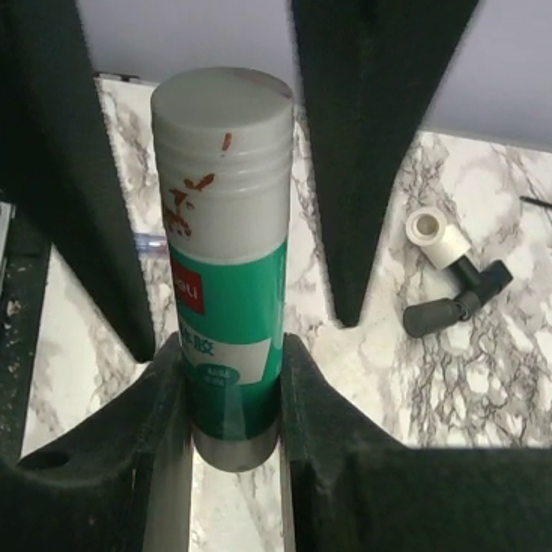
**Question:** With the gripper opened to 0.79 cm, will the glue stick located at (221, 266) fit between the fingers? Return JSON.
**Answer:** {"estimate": false}

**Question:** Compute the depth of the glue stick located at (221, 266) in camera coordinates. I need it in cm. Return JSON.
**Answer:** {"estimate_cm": 8.8}

